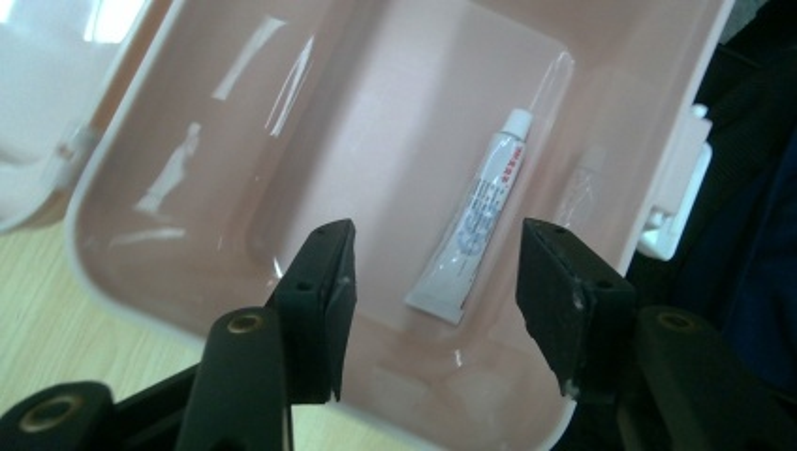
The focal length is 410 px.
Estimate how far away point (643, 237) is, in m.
0.14
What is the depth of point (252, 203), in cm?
24.2
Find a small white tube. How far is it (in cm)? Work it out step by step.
Location: (480, 218)
Edge pixels: (431, 313), (528, 134)
Apparent size = √((528 - 431)² + (313 - 134)²) = 204 px
Physical size ≈ 12.5 cm
Depth = focal length × physical size / apparent size = 410 × 12.5 / 204 = 25.1 cm
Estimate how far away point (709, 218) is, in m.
0.30
